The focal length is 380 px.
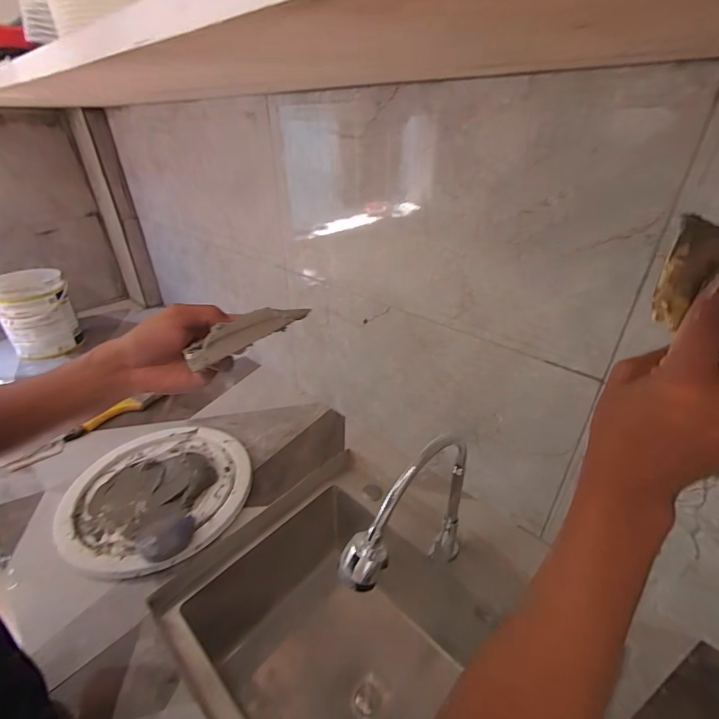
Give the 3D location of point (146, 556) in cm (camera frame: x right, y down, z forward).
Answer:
(-29.8, 27.6, 53.4)

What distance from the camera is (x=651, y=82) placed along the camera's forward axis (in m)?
0.321

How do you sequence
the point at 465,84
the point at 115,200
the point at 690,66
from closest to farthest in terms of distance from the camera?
the point at 690,66 → the point at 465,84 → the point at 115,200

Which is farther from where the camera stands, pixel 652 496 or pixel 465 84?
pixel 465 84

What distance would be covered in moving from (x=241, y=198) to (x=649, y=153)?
0.721 meters

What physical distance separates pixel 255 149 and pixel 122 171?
685 millimetres

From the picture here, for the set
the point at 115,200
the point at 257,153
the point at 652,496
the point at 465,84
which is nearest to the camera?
the point at 652,496

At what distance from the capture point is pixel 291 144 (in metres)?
0.646

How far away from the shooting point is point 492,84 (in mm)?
402

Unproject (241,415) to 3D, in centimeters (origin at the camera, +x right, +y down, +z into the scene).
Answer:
(-26.5, 12.7, 85.7)

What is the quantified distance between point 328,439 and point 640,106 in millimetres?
673

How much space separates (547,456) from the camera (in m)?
0.534

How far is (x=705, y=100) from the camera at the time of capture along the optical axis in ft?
1.000

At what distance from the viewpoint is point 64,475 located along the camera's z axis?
27.27 inches

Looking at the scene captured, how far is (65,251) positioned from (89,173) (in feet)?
0.862

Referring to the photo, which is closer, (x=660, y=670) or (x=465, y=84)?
(x=465, y=84)

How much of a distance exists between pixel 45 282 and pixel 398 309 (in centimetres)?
97.4

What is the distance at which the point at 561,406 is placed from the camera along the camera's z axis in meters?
0.491

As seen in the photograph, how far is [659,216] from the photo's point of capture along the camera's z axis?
0.354 m

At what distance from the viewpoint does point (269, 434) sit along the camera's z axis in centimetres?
80.2

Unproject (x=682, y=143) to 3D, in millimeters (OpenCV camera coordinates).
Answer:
(275, -184, 325)

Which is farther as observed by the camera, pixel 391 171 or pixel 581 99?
pixel 391 171

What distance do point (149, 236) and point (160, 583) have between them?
107.8 centimetres
